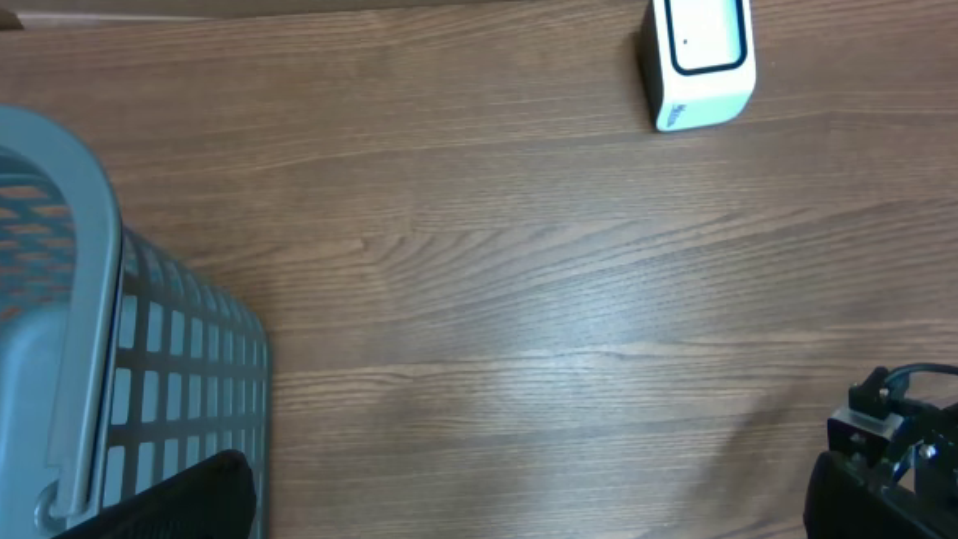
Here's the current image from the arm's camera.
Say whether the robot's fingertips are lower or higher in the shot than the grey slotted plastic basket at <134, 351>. Lower.
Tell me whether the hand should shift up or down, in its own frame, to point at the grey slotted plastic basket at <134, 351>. Down.
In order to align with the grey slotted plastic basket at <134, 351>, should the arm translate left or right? left
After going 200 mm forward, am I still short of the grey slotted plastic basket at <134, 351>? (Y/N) N.
